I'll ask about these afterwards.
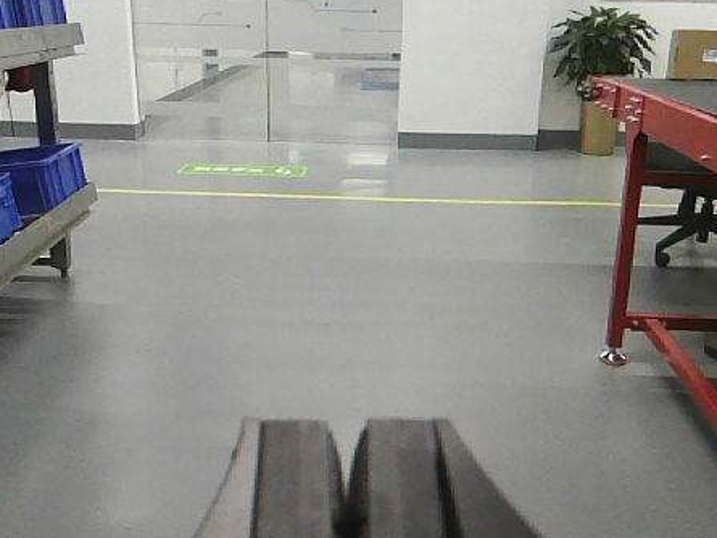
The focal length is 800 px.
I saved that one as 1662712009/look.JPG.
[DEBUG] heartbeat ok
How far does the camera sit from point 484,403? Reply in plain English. Looks like 6.3 ft.
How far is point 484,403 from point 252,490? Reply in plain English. Roughly 6.1 ft.
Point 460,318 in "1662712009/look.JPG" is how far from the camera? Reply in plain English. About 8.1 ft from the camera.
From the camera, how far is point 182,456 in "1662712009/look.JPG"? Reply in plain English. Depth: 5.4 ft.
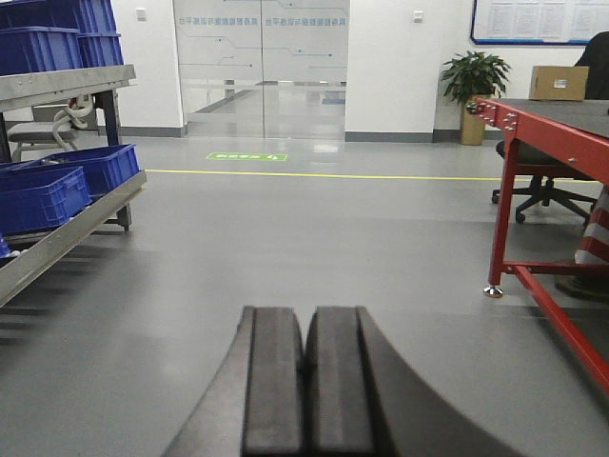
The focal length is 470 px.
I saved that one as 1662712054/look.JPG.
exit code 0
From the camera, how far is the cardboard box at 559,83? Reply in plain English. 7.2 ft, roughly.
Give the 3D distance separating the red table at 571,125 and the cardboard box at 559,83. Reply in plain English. Straight line: 2.6 ft.
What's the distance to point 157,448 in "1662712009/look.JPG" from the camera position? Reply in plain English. That's 5.5 ft.
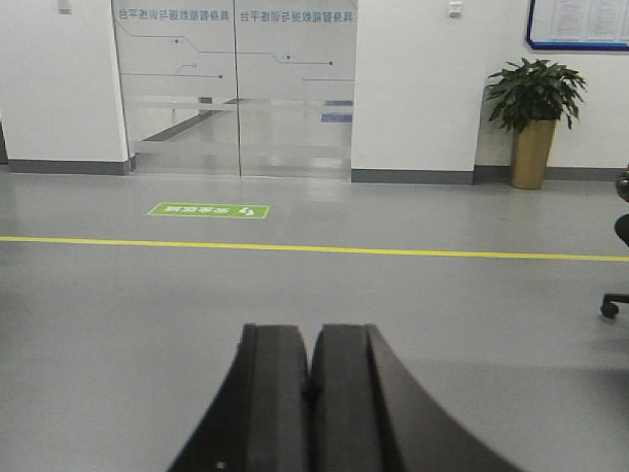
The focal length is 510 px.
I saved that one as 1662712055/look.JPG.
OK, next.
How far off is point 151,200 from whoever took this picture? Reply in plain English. Maybe 11.6 ft.
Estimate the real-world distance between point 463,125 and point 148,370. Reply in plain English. Estimated: 10.1 ft.
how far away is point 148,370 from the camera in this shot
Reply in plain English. Looks like 5.6 ft.
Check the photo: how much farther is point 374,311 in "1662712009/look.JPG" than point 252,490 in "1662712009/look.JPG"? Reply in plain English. 7.9 ft behind.
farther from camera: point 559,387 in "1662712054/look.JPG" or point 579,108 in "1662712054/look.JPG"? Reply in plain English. Point 579,108 in "1662712054/look.JPG" is further.
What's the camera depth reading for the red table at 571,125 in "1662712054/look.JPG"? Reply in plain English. Looks like 5.0 ft.
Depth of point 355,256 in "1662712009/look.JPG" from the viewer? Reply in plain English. About 10.0 ft from the camera.
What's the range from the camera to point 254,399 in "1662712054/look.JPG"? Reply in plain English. Roughly 0.3 ft.
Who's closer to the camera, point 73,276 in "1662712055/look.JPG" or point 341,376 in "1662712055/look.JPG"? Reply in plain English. Point 341,376 in "1662712055/look.JPG" is closer.
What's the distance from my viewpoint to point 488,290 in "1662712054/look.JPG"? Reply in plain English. Estimated at 6.6 ft.
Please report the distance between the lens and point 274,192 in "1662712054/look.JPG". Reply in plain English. Depth: 11.2 ft.
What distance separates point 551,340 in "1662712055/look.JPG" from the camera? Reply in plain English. It's 6.2 ft away.
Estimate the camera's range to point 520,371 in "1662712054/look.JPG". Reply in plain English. Looks like 5.1 ft.
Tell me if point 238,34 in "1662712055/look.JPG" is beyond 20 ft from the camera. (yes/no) no
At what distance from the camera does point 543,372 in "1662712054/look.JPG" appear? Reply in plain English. The depth is 5.1 ft.
